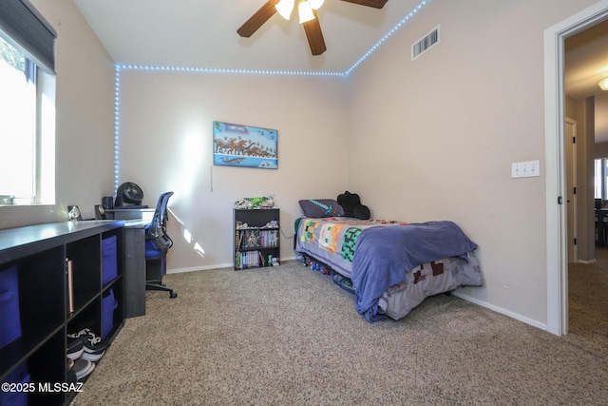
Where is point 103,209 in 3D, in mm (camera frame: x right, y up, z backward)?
(-2092, -69, -2457)

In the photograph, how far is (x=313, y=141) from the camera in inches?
151

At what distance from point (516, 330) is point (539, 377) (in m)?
0.53

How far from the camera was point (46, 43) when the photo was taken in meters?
1.68

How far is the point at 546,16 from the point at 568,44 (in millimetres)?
1477

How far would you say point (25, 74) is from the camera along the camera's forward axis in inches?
66.1

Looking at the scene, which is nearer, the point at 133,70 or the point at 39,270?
the point at 39,270

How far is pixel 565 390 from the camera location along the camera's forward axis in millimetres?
1146

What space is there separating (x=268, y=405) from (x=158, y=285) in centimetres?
182

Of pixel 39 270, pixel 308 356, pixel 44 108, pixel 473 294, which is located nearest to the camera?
pixel 39 270

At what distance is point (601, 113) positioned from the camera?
449 cm

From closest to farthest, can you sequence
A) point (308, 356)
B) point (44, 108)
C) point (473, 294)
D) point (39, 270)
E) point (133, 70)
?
point (39, 270)
point (308, 356)
point (44, 108)
point (473, 294)
point (133, 70)

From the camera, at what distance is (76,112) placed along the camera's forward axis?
2.07 metres

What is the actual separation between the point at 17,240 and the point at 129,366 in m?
0.89

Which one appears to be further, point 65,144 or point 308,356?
point 65,144

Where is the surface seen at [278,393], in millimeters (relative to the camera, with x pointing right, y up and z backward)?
(-121, -912, -1133)

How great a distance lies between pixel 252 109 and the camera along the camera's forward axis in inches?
138

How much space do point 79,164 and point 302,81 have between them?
10.0 feet

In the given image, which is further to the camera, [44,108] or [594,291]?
[594,291]

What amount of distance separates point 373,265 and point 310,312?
688mm

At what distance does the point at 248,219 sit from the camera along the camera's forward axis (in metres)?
3.45

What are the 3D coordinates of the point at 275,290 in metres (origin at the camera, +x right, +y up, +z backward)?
(-0.29, -0.91, -2.45)

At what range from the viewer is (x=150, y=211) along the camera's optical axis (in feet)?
8.50
